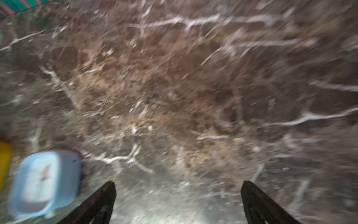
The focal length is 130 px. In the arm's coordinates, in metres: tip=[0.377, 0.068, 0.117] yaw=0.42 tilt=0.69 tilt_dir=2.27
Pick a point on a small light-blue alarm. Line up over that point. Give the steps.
Small light-blue alarm: pixel (43, 182)
Going straight down, the gripper lands at: (193, 163)
Offset right in the picture ≈ -0.240 m
Offset up in the picture ≈ -0.030 m
Picture right, in the arm's axes = (cos(yaw), sin(yaw)) = (cos(0.42), sin(0.42)) = (0.913, 0.408)
Picture up, in the arm's axes = (-sin(yaw), cos(yaw)) = (-0.408, 0.913)
Move = offset right · picture right + offset up · picture up = -0.240 · (0.913, 0.408) + (-0.030) · (-0.408, 0.913) = (-0.207, -0.125) m
Target = tip + move = (0.377, 0.068) + (-0.207, -0.125) = (0.170, -0.057) m
Distance to move = √((-0.207)² + (-0.125)²) = 0.242 m
Already lined up (within 0.02 m)? 0.242 ≥ 0.02, so no
